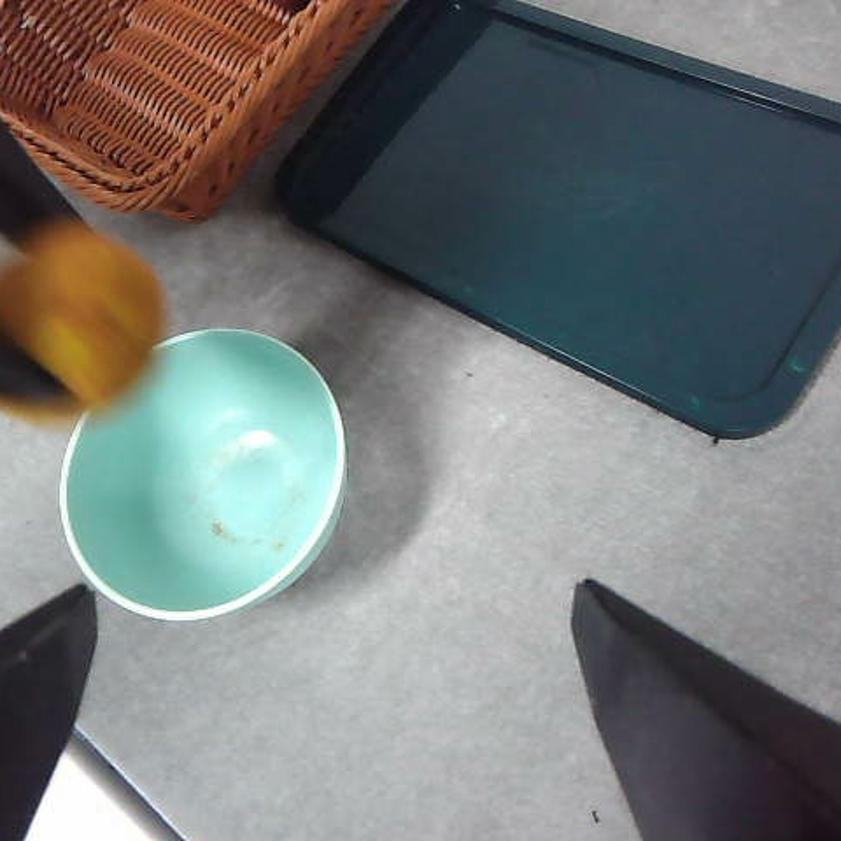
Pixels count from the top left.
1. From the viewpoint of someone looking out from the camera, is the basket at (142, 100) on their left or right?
left
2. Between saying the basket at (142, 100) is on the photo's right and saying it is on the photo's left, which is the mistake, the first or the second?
the first
